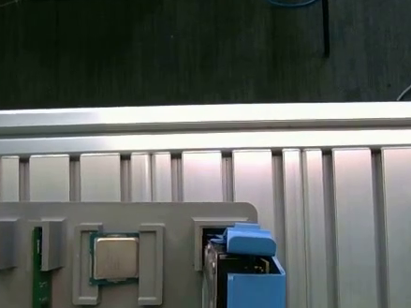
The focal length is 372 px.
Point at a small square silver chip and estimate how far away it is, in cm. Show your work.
Position in the image: (115, 258)
Endpoints: (116, 236), (116, 281)
Apparent size = 281 − 236 = 45 px
Real size ≈ 3.2 cm
Depth = focal length × real size ÷ apparent size = 372 × 3.2 ÷ 45 = 26.5 cm
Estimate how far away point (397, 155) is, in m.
0.292
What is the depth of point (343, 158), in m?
0.291
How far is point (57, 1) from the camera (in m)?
1.114
